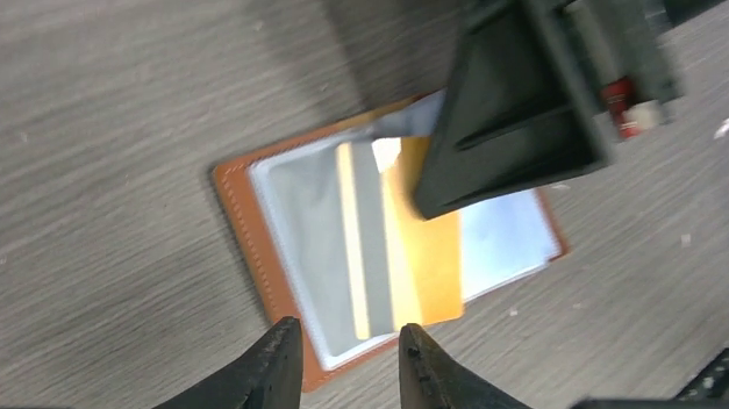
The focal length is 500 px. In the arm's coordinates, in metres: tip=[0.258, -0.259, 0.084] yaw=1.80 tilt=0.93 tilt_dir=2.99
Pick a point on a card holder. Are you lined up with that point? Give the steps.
Card holder: pixel (240, 227)
Going straight down, the gripper lands at: (281, 309)
Error right in the image: about -0.017 m
Error up in the image: about 0.033 m
Image right, in the arm's axes = (cos(yaw), sin(yaw)) = (cos(1.80), sin(1.80)) = (-0.227, 0.974)
Image up, in the arm's axes = (-sin(yaw), cos(yaw)) = (-0.974, -0.227)
Move = error right * image right + error up * image up = -0.017 * (-0.227, 0.974) + 0.033 * (-0.974, -0.227) = (-0.028, -0.024) m
Target = tip + move = (0.258, -0.259) + (-0.028, -0.024) = (0.230, -0.283) m
Distance to move = sqrt((-0.028)^2 + (-0.024)^2) = 0.037 m
Lined up (within 0.02 m)? 0.037 >= 0.02, so no
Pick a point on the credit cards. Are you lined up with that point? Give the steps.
Credit cards: pixel (317, 250)
Going straight down, the gripper lands at: (281, 309)
Error right in the image: about 0.014 m
Error up in the image: about 0.024 m
Image right, in the arm's axes = (cos(yaw), sin(yaw)) = (cos(1.80), sin(1.80)) = (-0.227, 0.974)
Image up, in the arm's axes = (-sin(yaw), cos(yaw)) = (-0.974, -0.227)
Move = error right * image right + error up * image up = 0.014 * (-0.227, 0.974) + 0.024 * (-0.974, -0.227) = (-0.027, 0.008) m
Target = tip + move = (0.258, -0.259) + (-0.027, 0.008) = (0.231, -0.251) m
Distance to move = sqrt((-0.027)^2 + 0.008^2) = 0.028 m
Lined up (within 0.02 m)? 0.028 >= 0.02, so no
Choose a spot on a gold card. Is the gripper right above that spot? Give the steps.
Gold card: pixel (431, 262)
Going straight down, the gripper lands at: (281, 309)
Error right in the image: about 0.068 m
Error up in the image: about 0.019 m
Image right, in the arm's axes = (cos(yaw), sin(yaw)) = (cos(1.80), sin(1.80)) = (-0.227, 0.974)
Image up, in the arm's axes = (-sin(yaw), cos(yaw)) = (-0.974, -0.227)
Move = error right * image right + error up * image up = 0.068 * (-0.227, 0.974) + 0.019 * (-0.974, -0.227) = (-0.034, 0.062) m
Target = tip + move = (0.258, -0.259) + (-0.034, 0.062) = (0.224, -0.197) m
Distance to move = sqrt((-0.034)^2 + 0.062^2) = 0.071 m
Lined up (within 0.02 m)? 0.071 >= 0.02, so no
